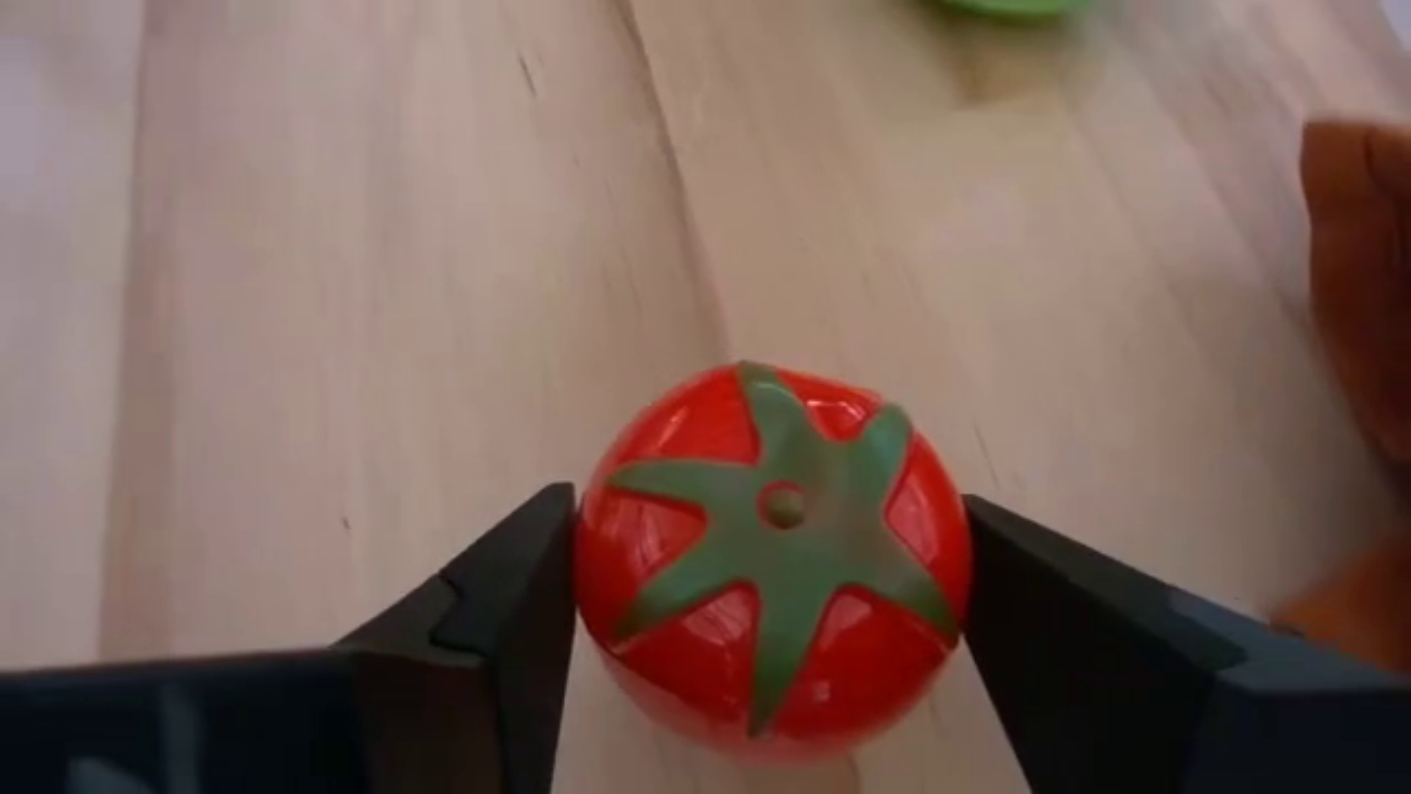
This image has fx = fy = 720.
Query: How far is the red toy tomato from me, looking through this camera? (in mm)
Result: 84
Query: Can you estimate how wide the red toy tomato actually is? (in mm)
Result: 50
